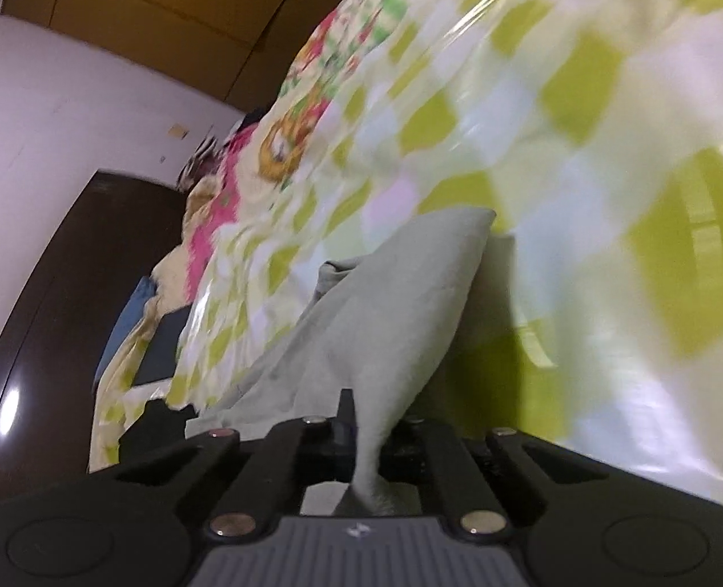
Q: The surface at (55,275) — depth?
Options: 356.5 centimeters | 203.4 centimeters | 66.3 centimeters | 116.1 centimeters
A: 116.1 centimeters
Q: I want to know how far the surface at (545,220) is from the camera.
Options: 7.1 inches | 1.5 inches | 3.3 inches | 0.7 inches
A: 7.1 inches
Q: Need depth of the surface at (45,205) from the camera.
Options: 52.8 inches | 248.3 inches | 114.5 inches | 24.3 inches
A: 52.8 inches
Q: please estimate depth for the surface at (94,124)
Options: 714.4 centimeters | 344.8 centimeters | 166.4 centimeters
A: 166.4 centimeters
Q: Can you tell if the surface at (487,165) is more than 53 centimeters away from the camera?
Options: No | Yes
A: No
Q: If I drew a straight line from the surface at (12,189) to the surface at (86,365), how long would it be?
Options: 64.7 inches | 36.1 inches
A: 36.1 inches
